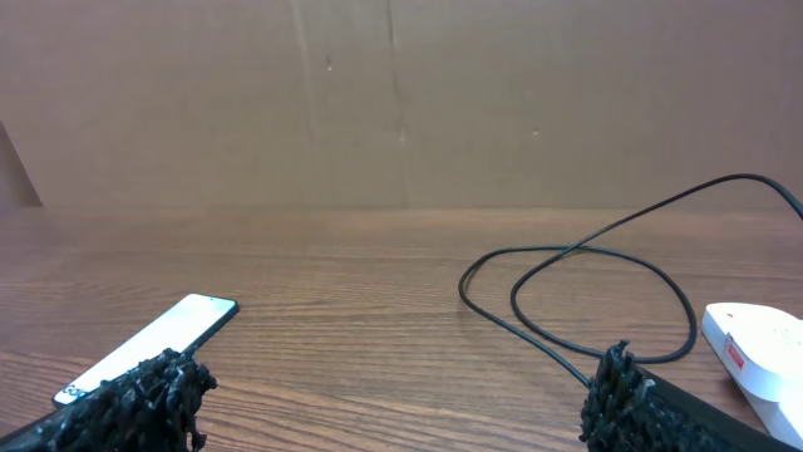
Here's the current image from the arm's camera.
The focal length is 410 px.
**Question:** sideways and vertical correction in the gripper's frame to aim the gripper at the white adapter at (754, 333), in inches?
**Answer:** Shift 9.9in to the right and 4.6in down.

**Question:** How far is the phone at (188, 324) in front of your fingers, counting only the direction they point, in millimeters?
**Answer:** 263mm forward.

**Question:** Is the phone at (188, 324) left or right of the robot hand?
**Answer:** That's left.

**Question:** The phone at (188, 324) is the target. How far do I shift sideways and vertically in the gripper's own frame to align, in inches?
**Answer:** Shift 8.6in to the left and 7.7in down.

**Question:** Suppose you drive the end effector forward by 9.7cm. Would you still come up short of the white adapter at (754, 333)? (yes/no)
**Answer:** yes

